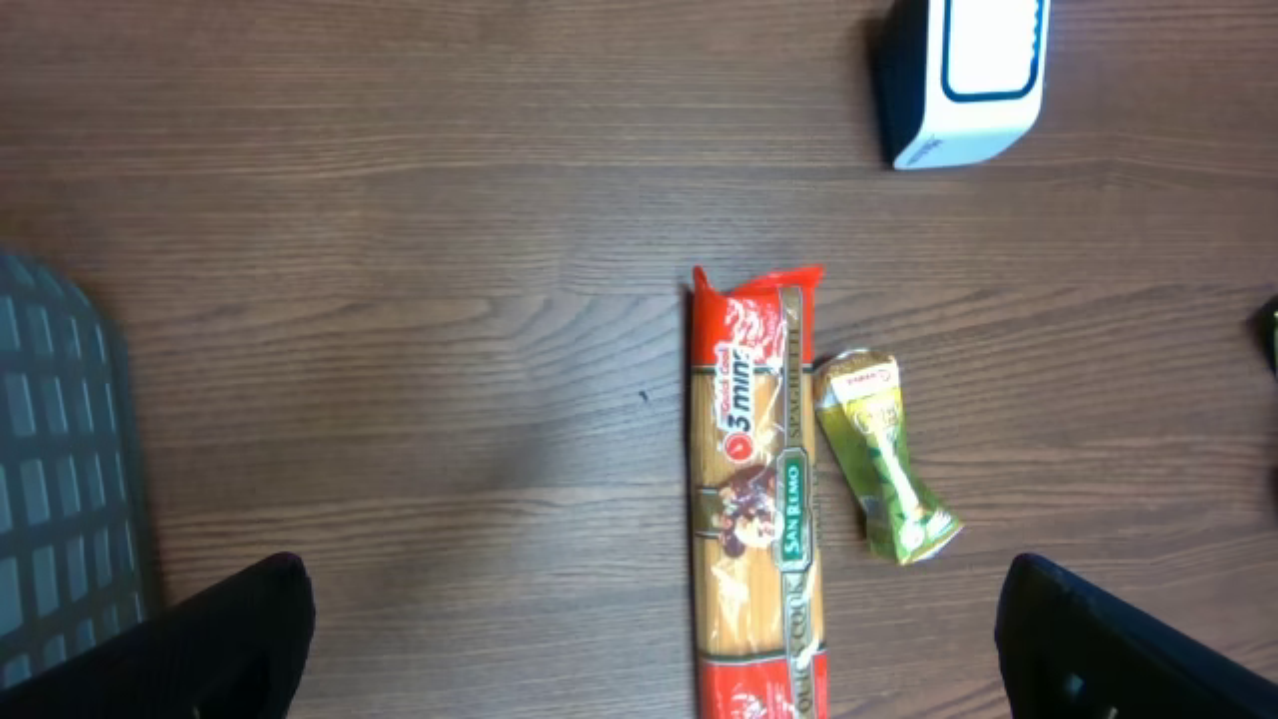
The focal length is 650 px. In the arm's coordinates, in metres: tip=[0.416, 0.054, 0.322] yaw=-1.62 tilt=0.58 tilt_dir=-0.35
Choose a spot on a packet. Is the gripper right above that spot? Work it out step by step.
Packet: at (911, 526)
Spot straight below the gripper: (540, 461)
Offset right in the picture ≈ 0.224 m
Offset up in the picture ≈ -0.036 m
Picture right, in the arm's axes = (cos(yaw), sin(yaw)) = (cos(-1.62), sin(-1.62)) = (-0.049, -0.999)
Picture up, in the arm's axes = (-sin(yaw), cos(yaw)) = (0.999, -0.049)
Move = offset right × picture right + offset up × picture up = 0.224 × (-0.049, -0.999) + (-0.036) × (0.999, -0.049) = (-0.047, -0.222) m
New position = tip + move = (0.416, 0.054) + (-0.047, -0.222) = (0.369, -0.168) m
Distance to move = √((-0.047)² + (-0.222)²) = 0.227 m
Lined up (within 0.02 m)? 0.227 ≥ 0.02, so no
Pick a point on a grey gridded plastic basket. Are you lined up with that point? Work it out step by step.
Grey gridded plastic basket: at (76, 578)
Spot straight below the gripper: (540, 461)
Offset right in the picture ≈ -0.204 m
Offset up in the picture ≈ -0.046 m
Picture right, in the arm's axes = (cos(yaw), sin(yaw)) = (cos(-1.62), sin(-1.62)) = (-0.049, -0.999)
Picture up, in the arm's axes = (-sin(yaw), cos(yaw)) = (0.999, -0.049)
Move = offset right × picture right + offset up × picture up = -0.204 × (-0.049, -0.999) + (-0.046) × (0.999, -0.049) = (-0.036, 0.206) m
New position = tip + move = (0.416, 0.054) + (-0.036, 0.206) = (0.380, 0.260) m
Distance to move = √((-0.036)² + 0.206²) = 0.209 m
Lined up (within 0.02 m)? 0.209 ≥ 0.02, so no
